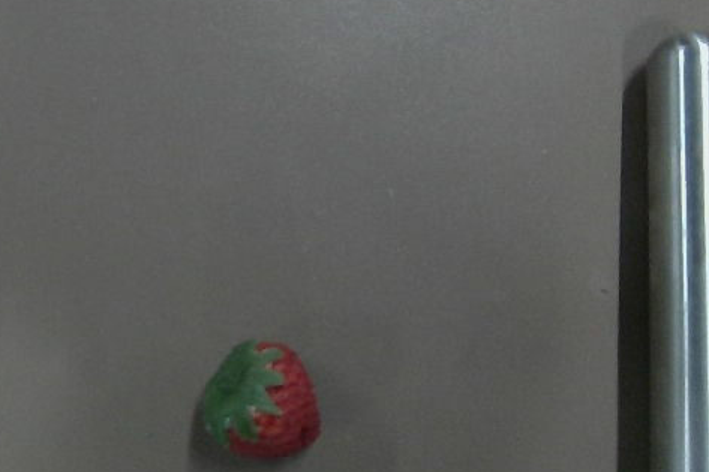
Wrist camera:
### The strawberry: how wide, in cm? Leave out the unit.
3.1

